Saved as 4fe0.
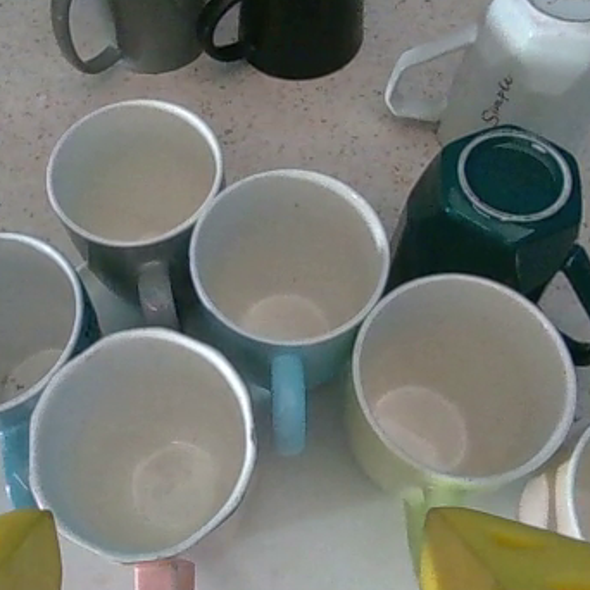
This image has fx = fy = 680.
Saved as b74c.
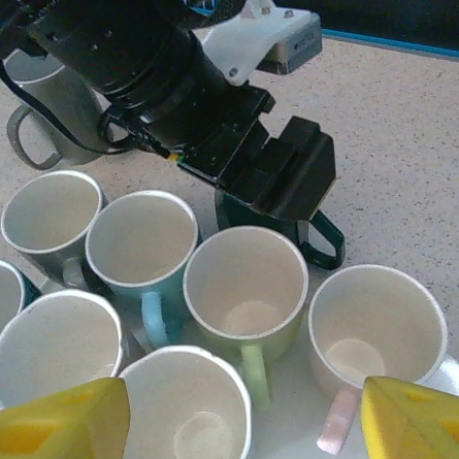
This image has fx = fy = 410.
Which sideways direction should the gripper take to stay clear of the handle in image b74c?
left
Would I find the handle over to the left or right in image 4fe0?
left
